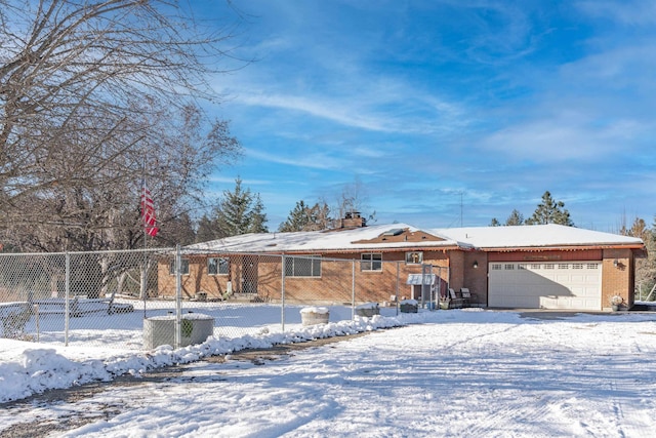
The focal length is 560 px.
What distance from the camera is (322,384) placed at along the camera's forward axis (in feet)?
23.9

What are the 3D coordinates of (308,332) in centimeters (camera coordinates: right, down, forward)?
(-43, 244, 1203)

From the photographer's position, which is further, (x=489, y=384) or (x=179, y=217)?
(x=179, y=217)

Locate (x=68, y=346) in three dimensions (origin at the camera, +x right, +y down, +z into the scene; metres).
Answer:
(-4.84, 2.37, 10.45)

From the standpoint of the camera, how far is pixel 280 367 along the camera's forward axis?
8.44 m

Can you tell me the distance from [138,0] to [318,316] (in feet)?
32.8

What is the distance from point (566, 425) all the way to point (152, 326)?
6.84m

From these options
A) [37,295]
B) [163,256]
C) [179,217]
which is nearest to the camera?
[37,295]

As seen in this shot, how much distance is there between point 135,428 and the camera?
5.22 metres

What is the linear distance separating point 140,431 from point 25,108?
11.0 feet

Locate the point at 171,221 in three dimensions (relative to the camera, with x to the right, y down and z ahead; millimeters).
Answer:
(-6376, 84, 22891)

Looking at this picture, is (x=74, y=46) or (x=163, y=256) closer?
(x=74, y=46)

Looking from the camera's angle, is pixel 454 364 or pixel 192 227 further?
pixel 192 227

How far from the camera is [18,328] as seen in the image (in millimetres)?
12250

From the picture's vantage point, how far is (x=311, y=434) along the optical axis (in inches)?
203

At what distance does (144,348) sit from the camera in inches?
391

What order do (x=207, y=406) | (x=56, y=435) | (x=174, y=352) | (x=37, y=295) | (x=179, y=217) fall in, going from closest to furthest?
(x=56, y=435)
(x=207, y=406)
(x=174, y=352)
(x=37, y=295)
(x=179, y=217)

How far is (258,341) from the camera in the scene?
34.6 feet

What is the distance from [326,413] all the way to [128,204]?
4331 millimetres

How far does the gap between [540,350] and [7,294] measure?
635 inches

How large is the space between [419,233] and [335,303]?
4955 mm

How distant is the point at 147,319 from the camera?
981 centimetres

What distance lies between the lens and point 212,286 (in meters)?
29.0
